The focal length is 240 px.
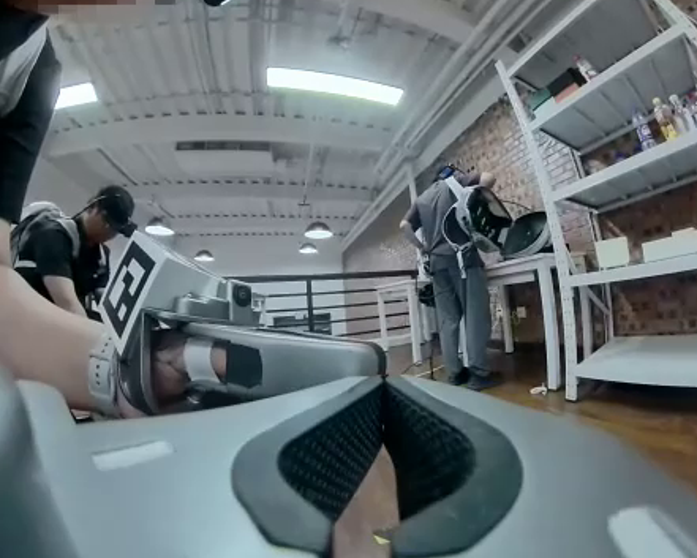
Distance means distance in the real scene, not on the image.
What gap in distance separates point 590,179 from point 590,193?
308mm

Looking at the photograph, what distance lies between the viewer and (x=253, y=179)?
12.550 feet

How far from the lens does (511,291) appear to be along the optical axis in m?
1.680

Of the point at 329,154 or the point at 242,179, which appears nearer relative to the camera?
the point at 329,154

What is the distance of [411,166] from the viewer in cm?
297.8

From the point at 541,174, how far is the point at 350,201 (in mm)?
3706

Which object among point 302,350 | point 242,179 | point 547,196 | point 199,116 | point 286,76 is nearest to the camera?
point 302,350

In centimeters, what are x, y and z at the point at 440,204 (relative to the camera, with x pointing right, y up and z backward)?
(56.5, 46.6, -136.8)

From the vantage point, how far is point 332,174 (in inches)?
148.12

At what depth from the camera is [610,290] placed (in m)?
0.893

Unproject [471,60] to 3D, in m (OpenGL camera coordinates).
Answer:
(0.961, 1.837, -1.359)

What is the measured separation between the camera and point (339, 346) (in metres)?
0.113

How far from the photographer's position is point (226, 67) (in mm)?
1716

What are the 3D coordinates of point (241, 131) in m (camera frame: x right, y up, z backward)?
(-1.271, 1.619, -2.374)

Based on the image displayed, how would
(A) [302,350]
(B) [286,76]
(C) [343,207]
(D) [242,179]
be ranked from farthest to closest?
(C) [343,207] → (D) [242,179] → (B) [286,76] → (A) [302,350]

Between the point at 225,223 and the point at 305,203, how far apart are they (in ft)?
6.691

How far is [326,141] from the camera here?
2.533 metres

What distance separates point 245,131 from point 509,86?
2.612 metres

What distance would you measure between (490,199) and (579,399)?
1.183 m

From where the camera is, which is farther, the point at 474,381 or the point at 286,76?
the point at 286,76

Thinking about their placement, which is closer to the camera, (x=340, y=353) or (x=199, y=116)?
(x=340, y=353)

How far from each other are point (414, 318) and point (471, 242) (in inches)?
36.04

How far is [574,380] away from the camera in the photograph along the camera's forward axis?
73.9 centimetres
